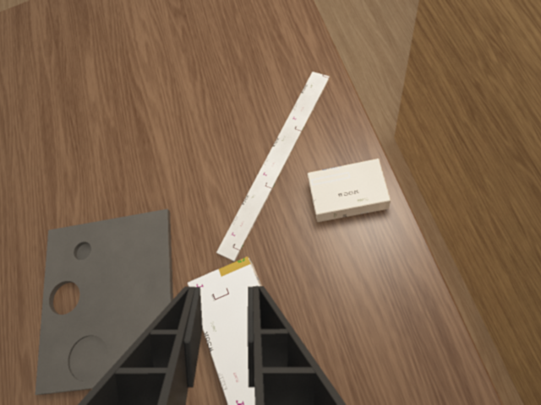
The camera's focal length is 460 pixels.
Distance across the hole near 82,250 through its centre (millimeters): 23
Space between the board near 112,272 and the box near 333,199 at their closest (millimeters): 173
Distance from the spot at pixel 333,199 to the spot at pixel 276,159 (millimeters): 94
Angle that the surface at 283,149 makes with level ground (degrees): 0
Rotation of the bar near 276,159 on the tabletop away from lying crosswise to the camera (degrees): 64
